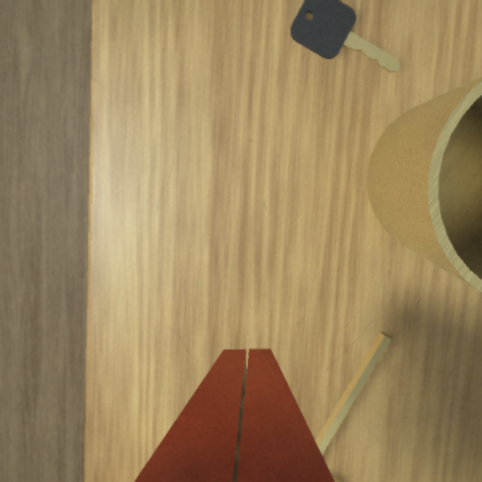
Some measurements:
How should the jaws travel relative to themselves to get to the key at (335, 32)? Answer: Right 3.7 centimeters, up 9.3 centimeters and forward 12.3 centimeters.
Distance the end effector must still advance to draw level with the hex key at (352, 391)? Answer: About 6.8 centimeters.
How much farther forward along the gripper's axis is the point at (297, 58) than the fingertips? Answer: About 12.2 centimeters.
what's the forward distance to the point at (166, 311) from the fingertips along the gripper's axis Answer: About 8.6 centimeters.
